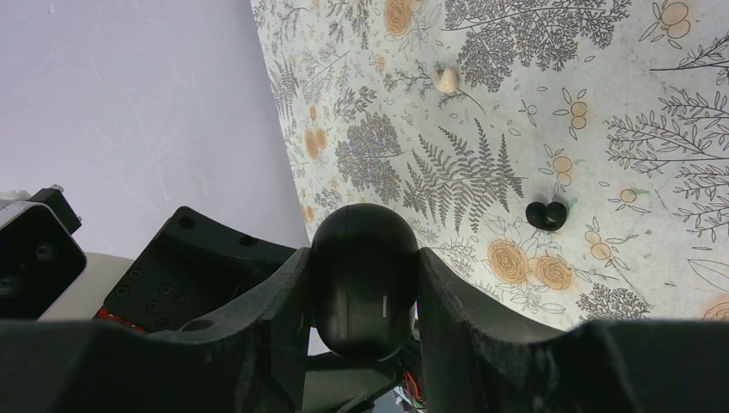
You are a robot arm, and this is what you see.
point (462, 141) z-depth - 31.0cm
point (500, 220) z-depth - 30.1cm
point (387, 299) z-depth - 13.6cm
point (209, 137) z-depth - 65.1cm
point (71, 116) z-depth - 54.9cm
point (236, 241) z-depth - 19.2cm
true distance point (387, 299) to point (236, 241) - 9.5cm
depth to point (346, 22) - 40.1cm
